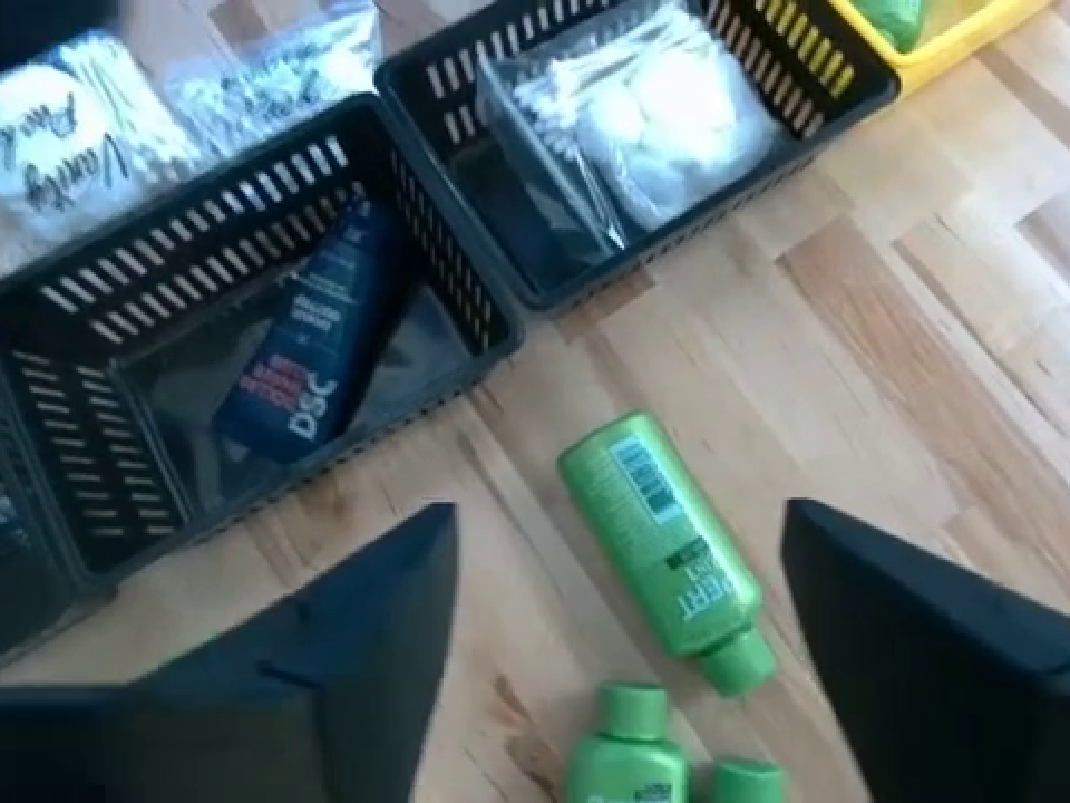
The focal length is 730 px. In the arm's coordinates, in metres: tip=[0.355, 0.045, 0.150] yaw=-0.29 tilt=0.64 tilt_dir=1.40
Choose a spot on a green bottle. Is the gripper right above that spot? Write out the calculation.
Green bottle: pixel (667, 543)
Where the gripper would land: (635, 573)
Error right in the image ≈ 0.010 m
Error up in the image ≈ 0.010 m
Image right, in the arm's axes = (cos(yaw), sin(yaw)) = (cos(-0.29), sin(-0.29)) = (0.958, -0.286)
Image up, in the arm's axes = (-sin(yaw), cos(yaw)) = (0.286, 0.958)
Move = error right × image right + error up × image up = 0.010 × (0.958, -0.286) + 0.010 × (0.286, 0.958) = (0.012, 0.007) m
New position = tip + move = (0.355, 0.045) + (0.012, 0.007) = (0.367, 0.052) m
Distance to move = √(0.012² + 0.007²) = 0.014 m
Lined up (within 0.02 m)? 0.014 < 0.02, so yes
